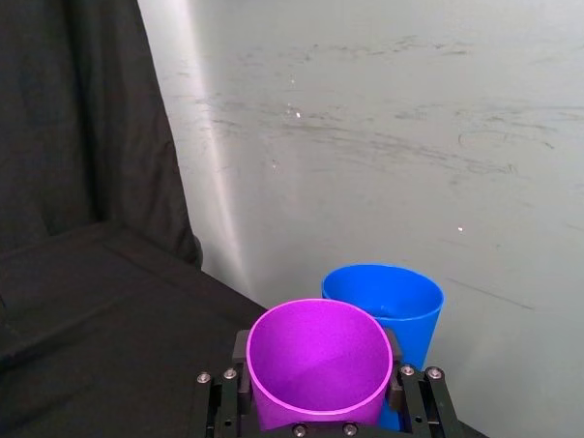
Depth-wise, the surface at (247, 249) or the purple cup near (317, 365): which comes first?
The purple cup near (317, 365)
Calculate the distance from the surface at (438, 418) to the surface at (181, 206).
Around 80.4 centimeters
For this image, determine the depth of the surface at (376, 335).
Around 15.2 centimeters
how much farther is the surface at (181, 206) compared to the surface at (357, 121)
Around 24.6 centimeters
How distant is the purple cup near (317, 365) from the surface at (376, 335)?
Around 3.4 centimeters
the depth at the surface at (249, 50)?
Around 74.9 centimeters
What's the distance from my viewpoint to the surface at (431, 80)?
Around 51.0 centimeters
